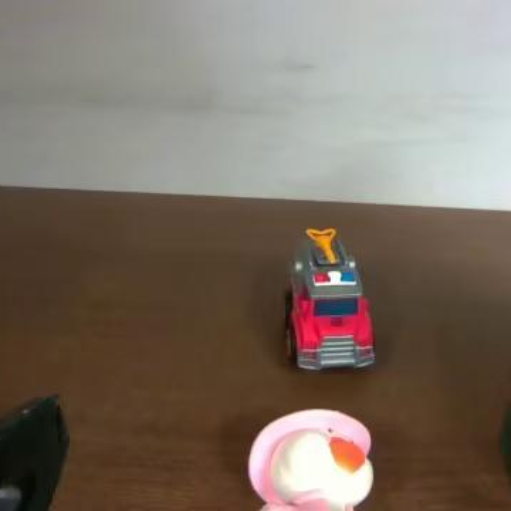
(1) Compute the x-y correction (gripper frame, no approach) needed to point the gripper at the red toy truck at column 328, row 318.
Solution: right 1.2 inches, down 4.6 inches
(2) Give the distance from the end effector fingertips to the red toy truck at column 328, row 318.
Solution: 9.5 inches
